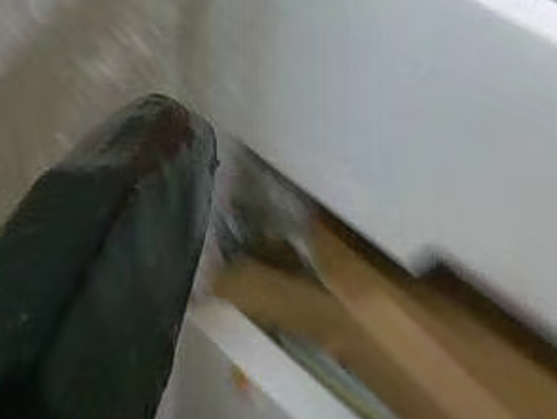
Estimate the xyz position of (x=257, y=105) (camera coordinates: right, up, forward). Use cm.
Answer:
(-0.9, 4.9, 36.5)

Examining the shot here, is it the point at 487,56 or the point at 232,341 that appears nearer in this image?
the point at 487,56

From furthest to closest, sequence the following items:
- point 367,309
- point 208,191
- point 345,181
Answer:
point 367,309, point 345,181, point 208,191

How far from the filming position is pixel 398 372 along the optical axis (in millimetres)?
460

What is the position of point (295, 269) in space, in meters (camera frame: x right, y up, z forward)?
(0.010, -0.032, 0.442)

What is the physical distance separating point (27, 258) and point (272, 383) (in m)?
0.416

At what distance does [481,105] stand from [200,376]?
291 millimetres

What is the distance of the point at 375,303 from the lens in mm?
456

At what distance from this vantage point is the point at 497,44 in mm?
258

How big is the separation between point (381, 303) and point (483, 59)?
219 mm

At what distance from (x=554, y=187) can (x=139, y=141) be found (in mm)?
219

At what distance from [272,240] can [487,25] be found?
0.202m

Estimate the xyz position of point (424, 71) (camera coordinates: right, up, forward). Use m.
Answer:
(0.056, 0.053, 0.290)

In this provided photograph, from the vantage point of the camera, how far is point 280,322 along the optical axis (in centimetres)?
46.1

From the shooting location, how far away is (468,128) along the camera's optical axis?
0.289m

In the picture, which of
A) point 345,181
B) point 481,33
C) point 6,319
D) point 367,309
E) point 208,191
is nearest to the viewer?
point 6,319

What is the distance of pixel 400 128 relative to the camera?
0.316 m

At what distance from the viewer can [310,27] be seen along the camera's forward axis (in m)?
0.314

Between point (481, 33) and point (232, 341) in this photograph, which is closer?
point (481, 33)

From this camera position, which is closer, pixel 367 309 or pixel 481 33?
pixel 481 33

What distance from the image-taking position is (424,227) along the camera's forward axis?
33.8cm

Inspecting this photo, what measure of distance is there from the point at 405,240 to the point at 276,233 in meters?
0.092

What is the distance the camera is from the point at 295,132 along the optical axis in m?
0.363
